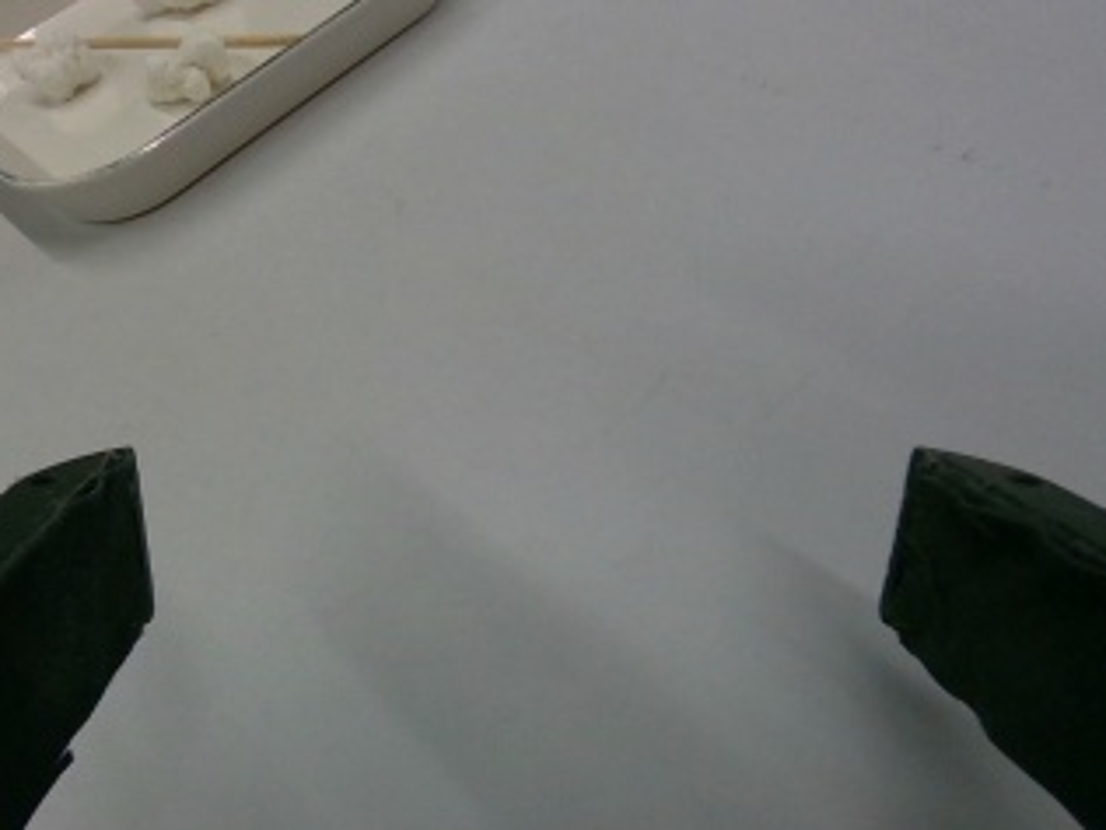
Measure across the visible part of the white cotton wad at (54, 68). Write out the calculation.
Real size ≈ 2.0 cm
Edges: (32, 84), (86, 46)
Size in the image = √((86 - 32)² + (84 - 46)²) = 66 px
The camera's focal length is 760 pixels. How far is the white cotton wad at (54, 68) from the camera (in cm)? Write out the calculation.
Depth = focal length × real size / size in the image = 760 × 2.0 / 66 = 23.0 cm
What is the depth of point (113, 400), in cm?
16.1
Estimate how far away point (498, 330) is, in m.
0.150
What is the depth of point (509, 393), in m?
0.140
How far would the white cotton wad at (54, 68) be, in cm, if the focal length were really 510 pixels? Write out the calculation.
Depth = focal length × real size / size in the image = 510 × 2.0 / 66 = 15.5 cm
